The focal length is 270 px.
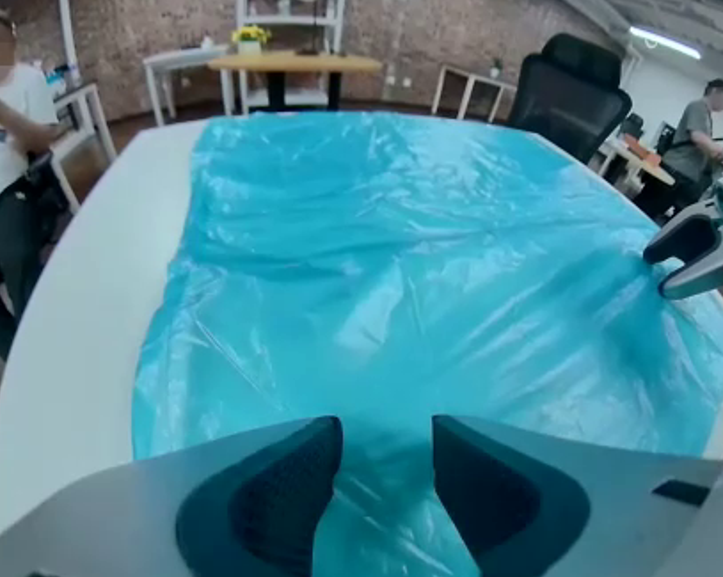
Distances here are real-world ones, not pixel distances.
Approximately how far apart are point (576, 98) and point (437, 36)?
3.150 m

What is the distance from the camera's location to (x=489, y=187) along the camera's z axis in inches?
10.68

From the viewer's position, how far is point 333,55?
4.409 ft

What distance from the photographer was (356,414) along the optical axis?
0.113 metres

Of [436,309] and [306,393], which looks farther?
[436,309]

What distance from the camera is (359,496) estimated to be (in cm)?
9.2

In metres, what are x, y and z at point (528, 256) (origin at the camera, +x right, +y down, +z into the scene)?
(0.139, -0.027, 0.199)

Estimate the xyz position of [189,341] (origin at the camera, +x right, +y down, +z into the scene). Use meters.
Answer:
(-0.088, 0.027, 0.124)

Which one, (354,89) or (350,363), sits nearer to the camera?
(350,363)

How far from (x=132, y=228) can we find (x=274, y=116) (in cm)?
27.7

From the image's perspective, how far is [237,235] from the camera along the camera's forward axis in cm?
17.7

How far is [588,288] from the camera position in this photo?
0.183m

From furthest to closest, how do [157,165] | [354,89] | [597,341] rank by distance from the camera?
[354,89] → [157,165] → [597,341]

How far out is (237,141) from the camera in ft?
0.916

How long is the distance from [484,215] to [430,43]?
4.114 metres

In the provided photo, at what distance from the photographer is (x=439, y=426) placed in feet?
0.299

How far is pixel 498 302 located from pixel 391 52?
4.015m

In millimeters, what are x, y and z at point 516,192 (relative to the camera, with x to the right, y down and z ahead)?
(180, -113, 274)

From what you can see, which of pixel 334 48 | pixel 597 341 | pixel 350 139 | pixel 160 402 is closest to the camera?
pixel 160 402

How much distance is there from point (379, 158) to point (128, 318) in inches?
10.54

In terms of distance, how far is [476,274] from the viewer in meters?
0.178

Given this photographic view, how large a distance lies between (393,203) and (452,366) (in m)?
0.147
